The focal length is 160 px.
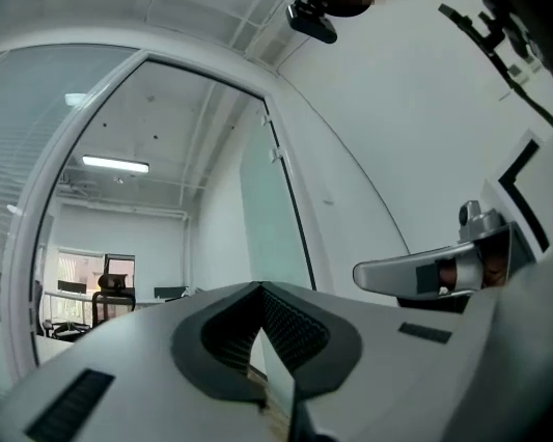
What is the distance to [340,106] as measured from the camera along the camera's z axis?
863 millimetres

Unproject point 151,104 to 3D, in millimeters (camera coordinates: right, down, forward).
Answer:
(-1978, -1874, 1668)

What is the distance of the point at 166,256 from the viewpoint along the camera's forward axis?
3.404 metres

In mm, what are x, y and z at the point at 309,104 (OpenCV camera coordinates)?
(287, -931, 1067)

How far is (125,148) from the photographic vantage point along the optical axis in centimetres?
222.2

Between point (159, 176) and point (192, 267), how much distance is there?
2.521 metres

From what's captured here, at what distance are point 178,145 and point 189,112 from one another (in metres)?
0.851

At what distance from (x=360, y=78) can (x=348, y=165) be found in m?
0.612

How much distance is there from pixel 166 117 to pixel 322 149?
2.748m

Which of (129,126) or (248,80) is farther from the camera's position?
(129,126)

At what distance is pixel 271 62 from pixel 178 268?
4.571 m

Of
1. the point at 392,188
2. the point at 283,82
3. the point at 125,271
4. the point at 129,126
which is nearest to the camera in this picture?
the point at 392,188

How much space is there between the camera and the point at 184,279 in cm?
348.8

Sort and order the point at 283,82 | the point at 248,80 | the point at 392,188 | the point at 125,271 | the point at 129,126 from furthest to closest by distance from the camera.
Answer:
the point at 125,271 > the point at 129,126 > the point at 283,82 > the point at 248,80 > the point at 392,188

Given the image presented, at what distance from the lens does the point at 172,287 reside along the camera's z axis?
124.44 inches

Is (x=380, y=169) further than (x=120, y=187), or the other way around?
(x=120, y=187)

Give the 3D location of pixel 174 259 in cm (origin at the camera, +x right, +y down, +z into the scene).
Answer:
(-257.5, 104.5, 350.5)

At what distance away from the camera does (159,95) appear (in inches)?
62.75

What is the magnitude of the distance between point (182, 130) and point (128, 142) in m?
1.265

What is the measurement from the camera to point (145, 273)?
9.790 ft

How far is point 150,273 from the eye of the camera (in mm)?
3060

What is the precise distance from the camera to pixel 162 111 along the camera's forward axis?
1.857 meters

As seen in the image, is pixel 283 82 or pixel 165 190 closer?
pixel 283 82
